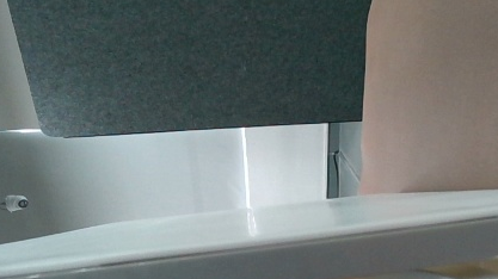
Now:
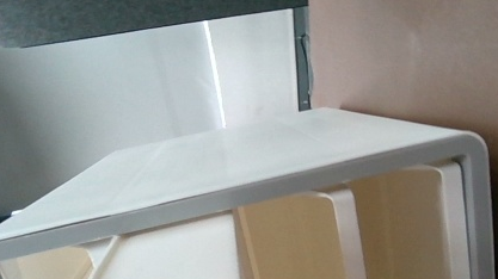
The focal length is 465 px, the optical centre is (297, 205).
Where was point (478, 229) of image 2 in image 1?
out of view
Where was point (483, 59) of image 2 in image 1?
out of view
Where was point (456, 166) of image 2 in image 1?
out of view
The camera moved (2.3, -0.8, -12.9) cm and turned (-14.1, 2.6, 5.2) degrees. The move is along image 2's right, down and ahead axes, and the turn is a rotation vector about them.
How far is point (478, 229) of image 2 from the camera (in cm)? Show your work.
Match in image 1: out of view, so can't triangulate
Depth by eye ≈ 27.3 cm
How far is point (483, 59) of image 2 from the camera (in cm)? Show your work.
Match in image 1: out of view, so can't triangulate
Depth by eye ≈ 26.2 cm
